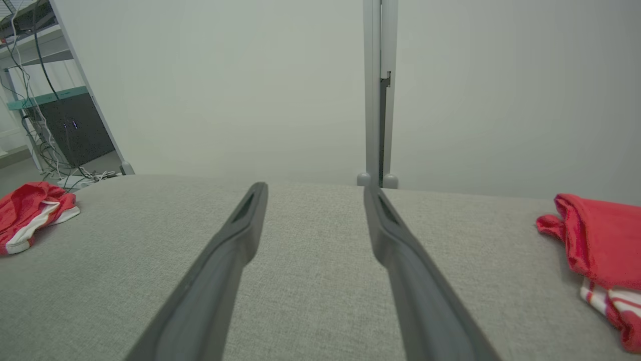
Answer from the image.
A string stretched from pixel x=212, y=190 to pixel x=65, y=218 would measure 9 inches.
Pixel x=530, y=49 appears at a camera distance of 17 inches.
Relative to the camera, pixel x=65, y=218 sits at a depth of 15 inches.
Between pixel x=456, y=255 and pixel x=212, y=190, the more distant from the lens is pixel x=212, y=190.
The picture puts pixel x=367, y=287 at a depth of 8 inches.
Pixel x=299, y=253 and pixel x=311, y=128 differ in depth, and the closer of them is pixel x=299, y=253.
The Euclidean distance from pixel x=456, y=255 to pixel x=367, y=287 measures 4 inches.
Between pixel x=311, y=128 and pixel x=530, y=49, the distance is 19 inches.
